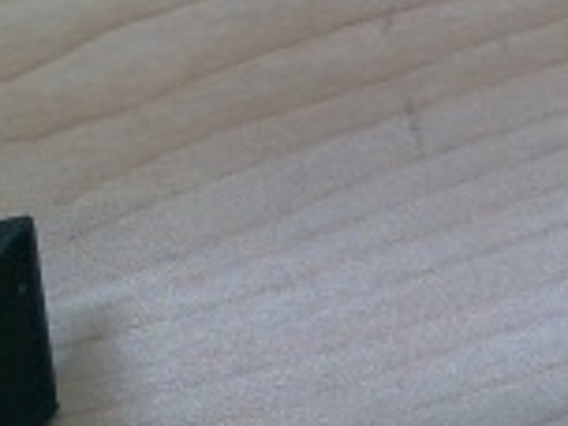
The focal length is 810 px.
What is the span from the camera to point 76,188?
0.367 feet

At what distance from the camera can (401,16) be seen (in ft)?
0.390

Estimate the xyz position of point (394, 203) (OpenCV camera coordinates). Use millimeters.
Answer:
(15, -1, 106)

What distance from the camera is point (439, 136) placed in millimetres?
110

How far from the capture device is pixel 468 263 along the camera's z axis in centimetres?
10.2

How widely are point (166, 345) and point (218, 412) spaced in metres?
0.011

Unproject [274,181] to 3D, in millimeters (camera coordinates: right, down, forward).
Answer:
(-1, -4, 109)

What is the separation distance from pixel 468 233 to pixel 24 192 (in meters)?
0.059

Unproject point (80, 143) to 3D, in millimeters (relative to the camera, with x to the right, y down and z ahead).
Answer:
(-27, -10, 115)

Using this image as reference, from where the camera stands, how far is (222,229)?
107mm

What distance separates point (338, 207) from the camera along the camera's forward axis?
10.7 cm

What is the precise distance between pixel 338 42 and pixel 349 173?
22mm

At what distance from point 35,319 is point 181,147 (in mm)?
35

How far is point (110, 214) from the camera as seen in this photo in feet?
0.360

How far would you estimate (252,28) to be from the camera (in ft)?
0.395

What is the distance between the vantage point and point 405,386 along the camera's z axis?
96mm

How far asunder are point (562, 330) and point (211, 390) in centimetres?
4.3

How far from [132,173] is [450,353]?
48 mm
